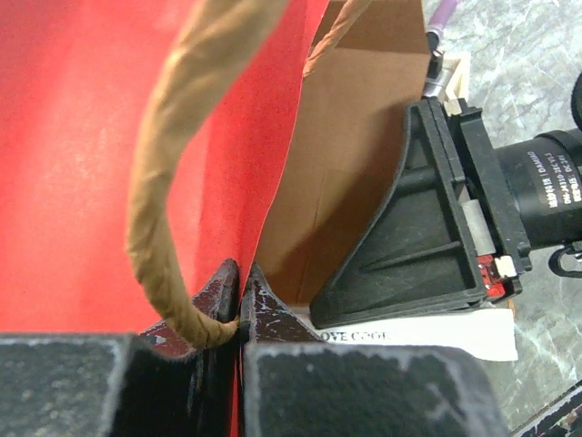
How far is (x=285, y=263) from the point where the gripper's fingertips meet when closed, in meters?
0.078

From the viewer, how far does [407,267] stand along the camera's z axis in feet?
0.638

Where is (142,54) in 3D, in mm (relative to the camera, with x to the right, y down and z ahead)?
(-100, -111, 256)

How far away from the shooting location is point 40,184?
0.235 metres

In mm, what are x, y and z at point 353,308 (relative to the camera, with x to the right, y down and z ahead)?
(30, 44, 197)

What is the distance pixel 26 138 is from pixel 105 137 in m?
0.049

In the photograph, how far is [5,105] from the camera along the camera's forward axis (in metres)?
0.234

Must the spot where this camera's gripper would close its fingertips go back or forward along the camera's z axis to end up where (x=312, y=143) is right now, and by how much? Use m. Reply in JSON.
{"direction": "forward", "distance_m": 0.067}

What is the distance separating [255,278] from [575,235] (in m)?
0.167

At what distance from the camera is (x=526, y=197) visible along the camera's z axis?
7.51 inches

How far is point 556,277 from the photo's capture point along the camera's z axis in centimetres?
34.0

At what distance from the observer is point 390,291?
0.637 feet

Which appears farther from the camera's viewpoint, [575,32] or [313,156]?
[575,32]

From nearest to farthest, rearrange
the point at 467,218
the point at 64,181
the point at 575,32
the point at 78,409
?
the point at 78,409 < the point at 467,218 < the point at 64,181 < the point at 575,32

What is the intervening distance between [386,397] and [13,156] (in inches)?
10.89

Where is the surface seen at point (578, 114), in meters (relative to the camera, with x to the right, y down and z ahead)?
(0.138, -0.050, 0.200)

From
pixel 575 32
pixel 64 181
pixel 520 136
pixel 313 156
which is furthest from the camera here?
pixel 575 32

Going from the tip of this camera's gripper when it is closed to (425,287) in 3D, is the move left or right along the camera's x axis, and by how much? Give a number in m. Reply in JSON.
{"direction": "right", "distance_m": 0.082}

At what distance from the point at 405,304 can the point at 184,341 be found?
0.139 m

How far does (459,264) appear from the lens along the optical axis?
0.187 m

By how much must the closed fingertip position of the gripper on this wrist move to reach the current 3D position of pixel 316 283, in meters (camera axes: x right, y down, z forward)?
(0.033, 0.019, 0.081)

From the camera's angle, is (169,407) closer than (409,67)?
Yes

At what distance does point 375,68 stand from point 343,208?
7.5 centimetres

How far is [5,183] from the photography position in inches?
8.96

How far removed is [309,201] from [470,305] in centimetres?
9.5

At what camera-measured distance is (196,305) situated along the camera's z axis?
96 millimetres

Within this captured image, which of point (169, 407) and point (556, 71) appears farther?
point (556, 71)
